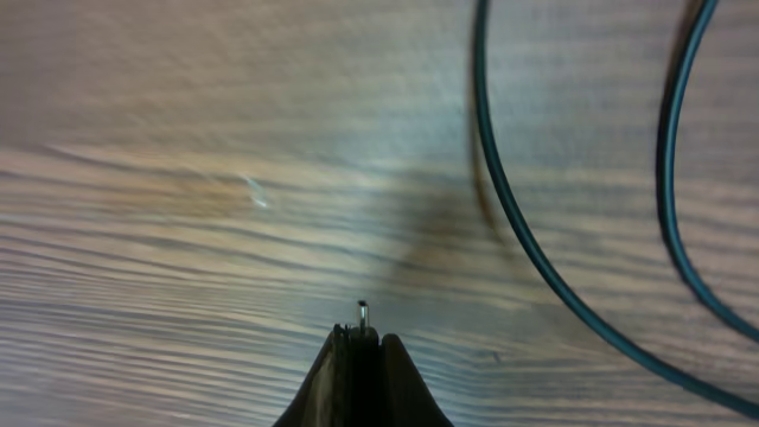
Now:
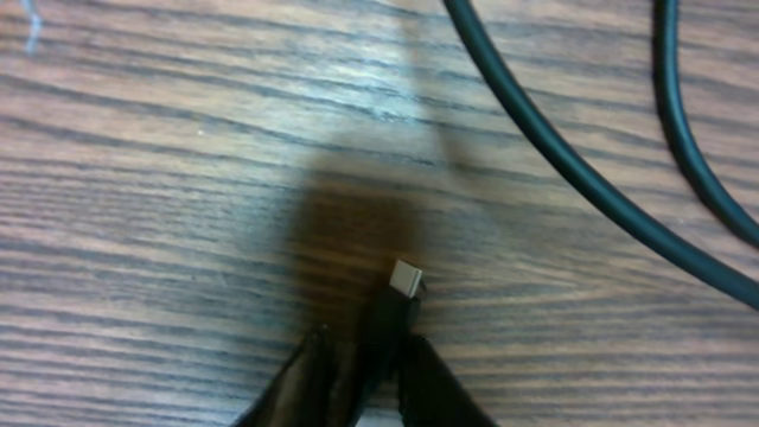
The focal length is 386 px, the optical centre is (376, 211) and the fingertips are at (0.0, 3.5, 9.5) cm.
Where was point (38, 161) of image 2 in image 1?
[262, 279]
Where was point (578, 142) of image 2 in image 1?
[602, 263]
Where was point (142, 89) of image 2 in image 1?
[320, 237]
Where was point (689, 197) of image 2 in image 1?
[692, 300]
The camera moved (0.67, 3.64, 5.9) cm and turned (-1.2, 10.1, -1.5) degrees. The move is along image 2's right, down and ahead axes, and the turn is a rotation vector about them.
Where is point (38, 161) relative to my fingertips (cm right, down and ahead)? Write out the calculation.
Same point in image 1: (262, 279)
Lens distortion: small
With the camera's turn undone = (262, 279) rotated by (1.2, -10.1, 1.5) degrees = (182, 271)
Parallax in x = 182 − 38 = 144 px
Pixels from centre = 182 − 376 = -194 px
Depth = (focal length × move right − pixels from centre × move ahead) / parallax = (386 × 0.67 − (-194) × 5.9) / 144 = (258.62 − (-1144.6)) / 144 = 1403.22 / 144 = 9.7 cm
Right of the camera = (x − centre x) × depth / focal length = (38 − 376) × 9.7 / 386 = -8.5 cm
Down from the camera = (y − centre y) × depth / focal length = (161 − 211) × 9.7 / 386 = -1.3 cm
Offset = (right, down, depth) − fingertips = (-8.5, -1.3, 9.7) − (0.0, 3.5, 9.5) = (-8.5, -4.8, 0.2) cm
Between the fingers? no
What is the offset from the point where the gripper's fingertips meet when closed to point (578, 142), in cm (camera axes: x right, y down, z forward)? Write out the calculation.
Same point in image 1: (602, 263)
Lens distortion: small
With the camera's turn undone = (602, 263) rotated by (1.2, -10.1, 1.5) degrees = (517, 256)
Parallax in y = 256 − 142 = 114 px
Pixels from centre = 256 − 211 = 45 px
Depth = (focal length × move down − pixels from centre × move ahead) / parallax = (386 × 3.64 − 45 × 5.9) / 114 = (1405.04 − 265.5) / 114 = 1139.54 / 114 = 10.0 cm
Right of the camera = (x − centre x) × depth / focal length = (578 − 376) × 10.0 / 386 = 5.2 cm
Down from the camera = (y − centre y) × depth / focal length = (142 − 211) × 10.0 / 386 = -1.8 cm
Offset = (right, down, depth) − fingertips = (5.2, -1.8, 10.0) − (0.0, 3.5, 9.5) = (5.2, -5.3, 0.5) cm
Between the fingers? no
